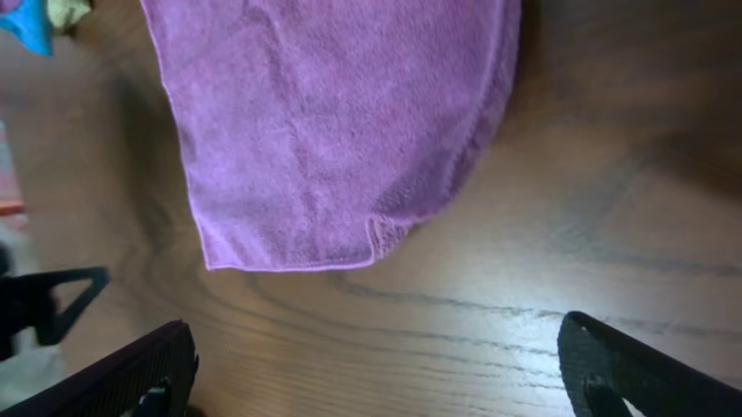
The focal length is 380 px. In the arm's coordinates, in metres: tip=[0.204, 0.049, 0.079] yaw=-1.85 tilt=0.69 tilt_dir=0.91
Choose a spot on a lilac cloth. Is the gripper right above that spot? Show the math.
Lilac cloth: at (339, 94)
Spot straight below the gripper: (496, 253)
Error right in the image ~ -0.091 m
Error up in the image ~ 0.075 m
Image right, in the arm's axes = (cos(yaw), sin(yaw)) = (cos(-1.85), sin(-1.85)) = (-0.276, -0.961)
Image up, in the arm's axes = (-sin(yaw), cos(yaw)) = (0.961, -0.276)
Move = error right * image right + error up * image up = -0.091 * (-0.276, -0.961) + 0.075 * (0.961, -0.276) = (0.097, 0.067) m
Target = tip + move = (0.204, 0.049) + (0.097, 0.067) = (0.301, 0.116) m
Length of the move = sqrt(0.097**2 + 0.067**2) = 0.118 m
Lined up (within 0.02 m)? 0.118 >= 0.02, so no
